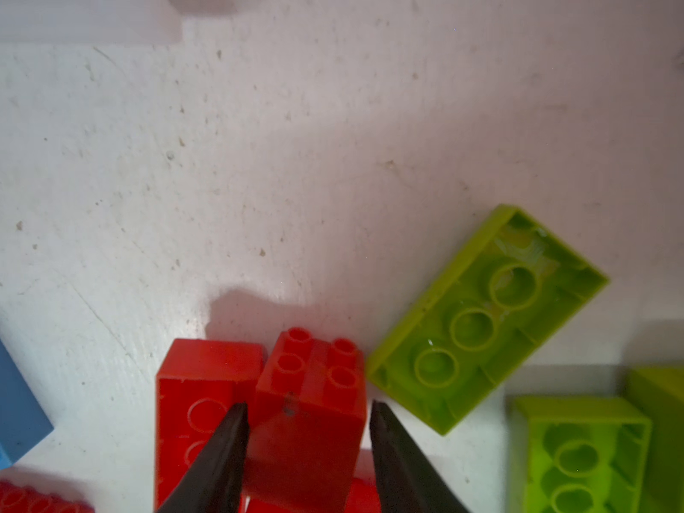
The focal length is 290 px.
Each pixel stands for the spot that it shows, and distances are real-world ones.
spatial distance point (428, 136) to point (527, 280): 0.049 m.
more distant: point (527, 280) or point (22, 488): Point (22, 488).
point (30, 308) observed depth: 0.109 m.
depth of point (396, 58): 0.086 m.
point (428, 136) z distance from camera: 0.091 m.
